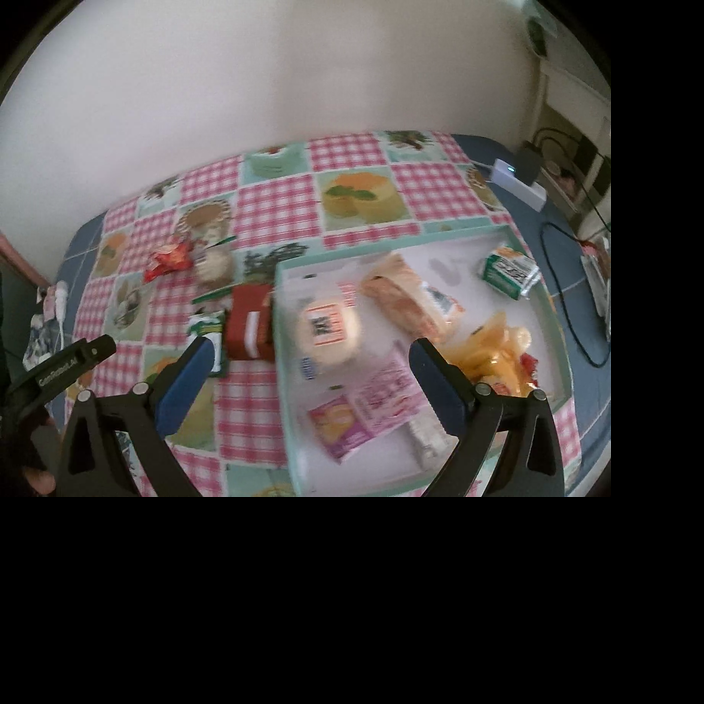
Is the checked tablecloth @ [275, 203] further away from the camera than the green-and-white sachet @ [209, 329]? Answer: Yes
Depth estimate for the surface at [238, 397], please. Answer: 19.5 cm
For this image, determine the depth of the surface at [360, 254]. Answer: 22.9 cm
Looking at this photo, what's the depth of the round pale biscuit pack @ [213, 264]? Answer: 25.9 cm
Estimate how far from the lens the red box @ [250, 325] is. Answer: 20.7 cm
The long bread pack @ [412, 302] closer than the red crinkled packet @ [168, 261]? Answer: Yes
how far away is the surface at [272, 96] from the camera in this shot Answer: 32.7 cm
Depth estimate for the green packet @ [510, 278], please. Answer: 17.2 cm
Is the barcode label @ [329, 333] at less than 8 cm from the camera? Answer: No
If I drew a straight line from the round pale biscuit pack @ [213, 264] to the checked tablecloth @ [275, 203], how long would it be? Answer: 12.5 cm
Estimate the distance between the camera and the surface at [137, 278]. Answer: 30.2 cm
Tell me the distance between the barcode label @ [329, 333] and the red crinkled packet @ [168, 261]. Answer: 21.9 cm
